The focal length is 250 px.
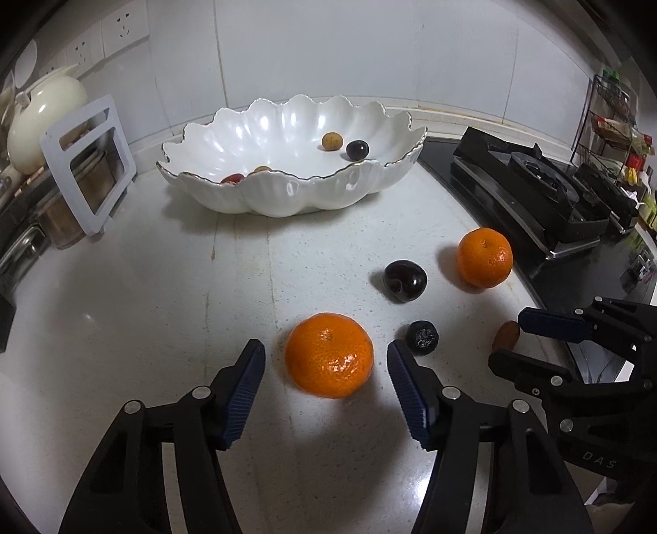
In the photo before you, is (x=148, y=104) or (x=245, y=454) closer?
(x=245, y=454)

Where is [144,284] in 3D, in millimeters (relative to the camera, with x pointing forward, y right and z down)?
(181, -159, 5)

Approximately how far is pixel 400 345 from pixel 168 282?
18.2cm

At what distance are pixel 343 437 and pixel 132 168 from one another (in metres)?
0.468

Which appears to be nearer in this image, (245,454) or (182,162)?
(245,454)

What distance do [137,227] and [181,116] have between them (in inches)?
8.63

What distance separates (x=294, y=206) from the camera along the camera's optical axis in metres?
0.178

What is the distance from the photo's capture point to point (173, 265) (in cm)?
19.4

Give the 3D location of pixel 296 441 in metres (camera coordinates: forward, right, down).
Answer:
(0.114, -0.015, 0.086)

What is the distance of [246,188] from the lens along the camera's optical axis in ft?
0.497

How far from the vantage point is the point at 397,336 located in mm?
152

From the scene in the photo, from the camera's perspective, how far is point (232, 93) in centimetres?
30.0

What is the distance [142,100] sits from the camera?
0.250 metres

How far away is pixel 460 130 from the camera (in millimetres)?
405

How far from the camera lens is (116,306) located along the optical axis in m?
0.166

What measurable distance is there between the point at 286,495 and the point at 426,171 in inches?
13.90

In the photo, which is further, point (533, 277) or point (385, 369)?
point (533, 277)

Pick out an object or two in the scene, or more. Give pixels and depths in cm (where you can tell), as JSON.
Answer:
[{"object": "dark plum", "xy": [405, 280], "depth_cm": 15.4}, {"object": "cream teapot", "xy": [45, 119]}, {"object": "small dark berry", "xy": [422, 337], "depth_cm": 13.7}, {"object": "white scalloped bowl", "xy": [288, 193], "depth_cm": 15.9}]
